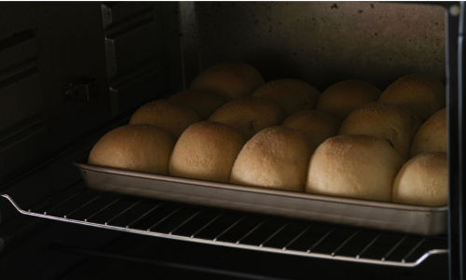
Q1. What's the camera's distance to the baking tray? No need to be exact. Tell me briefly.
A1. The distance between the lens and the baking tray is 81 cm.

Q2. What's the end-to-end length of the bread roll located at (354,168)? No need to be exact. Tell me briefly.
A2. The longest visible dimension of the bread roll located at (354,168) is 8 cm.

Q3. Find the depth of the bread roll located at (354,168). No need to be exact. Tell me briefly.
A3. The camera sees the bread roll located at (354,168) at a depth of 80 cm.

Q4. Please compute the straight-line distance between the baking tray located at (267,200) and the bread roll located at (354,168). No need to be exact. Tell me briefly.
A4. Straight-line distance, the baking tray located at (267,200) to the bread roll located at (354,168): 8 cm.

